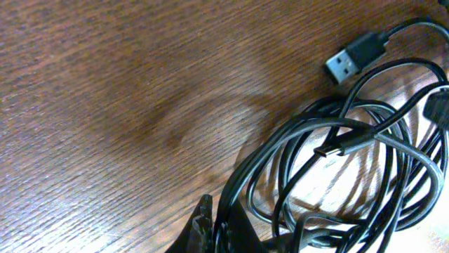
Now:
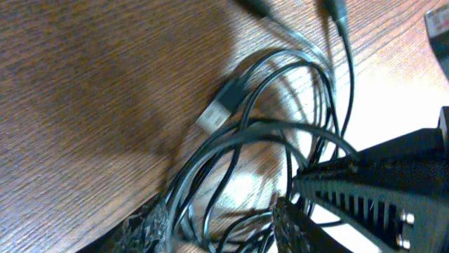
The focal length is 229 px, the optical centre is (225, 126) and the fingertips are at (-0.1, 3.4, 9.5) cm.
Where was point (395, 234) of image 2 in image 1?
out of view
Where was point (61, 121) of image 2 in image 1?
[111, 116]
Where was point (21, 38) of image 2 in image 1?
[80, 28]
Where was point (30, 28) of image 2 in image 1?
[90, 17]
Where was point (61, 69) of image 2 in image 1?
[115, 62]
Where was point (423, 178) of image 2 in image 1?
out of view
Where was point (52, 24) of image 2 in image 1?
[110, 14]
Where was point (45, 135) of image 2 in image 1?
[96, 130]
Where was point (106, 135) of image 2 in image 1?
[153, 135]
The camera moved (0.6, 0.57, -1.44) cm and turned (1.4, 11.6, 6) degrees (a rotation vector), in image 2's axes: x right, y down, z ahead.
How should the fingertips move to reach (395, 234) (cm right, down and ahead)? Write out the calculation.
Match in image 1: out of view, so can't triangulate
Depth ≈ 11.9 cm
Right of the camera ≈ 9.0 cm
Down from the camera ≈ 5.7 cm
Offset = (right, down, depth) - fingertips = (9.0, 5.7, 11.9) - (-0.1, 3.4, 9.5) = (9.1, 2.3, 2.4) cm
Between the fingers? no
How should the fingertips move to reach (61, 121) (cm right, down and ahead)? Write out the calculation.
Match in image 1: (111, 116)
Lens distortion: small
Without the rotation = (111, 116) rotated by (-1.4, -11.6, -6) degrees = (46, 137)
Disparity in y = 137 - 121 = 16 px
Pixels from centre = 137 - 126 = 11 px
Depth = (focal length · move down - pixels from centre · move ahead) / disparity = (229 · 0.57 - 11 · (-1.44)) / 16 = (130.53 - (-15.84)) / 16 = 146.37 / 16 = 9.1 cm
Right of the camera = (x - centre x) · depth / focal length = (61 - 225) · 9.1 / 229 = -6.5 cm
Down from the camera = (y - centre y) · depth / focal length = (121 - 126) · 9.1 / 229 = -0.2 cm
Offset = (right, down, depth) - fingertips = (-6.5, -0.2, 9.1) - (-0.1, 3.4, 9.5) = (-6.4, -3.6, -0.4) cm
Between the fingers? no
